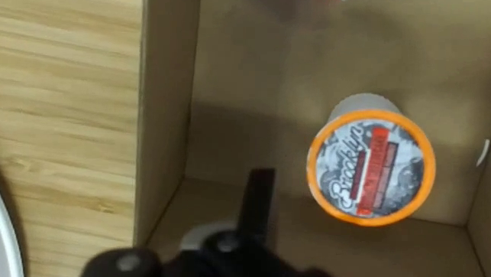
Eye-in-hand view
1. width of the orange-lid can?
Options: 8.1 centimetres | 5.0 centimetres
5.0 centimetres
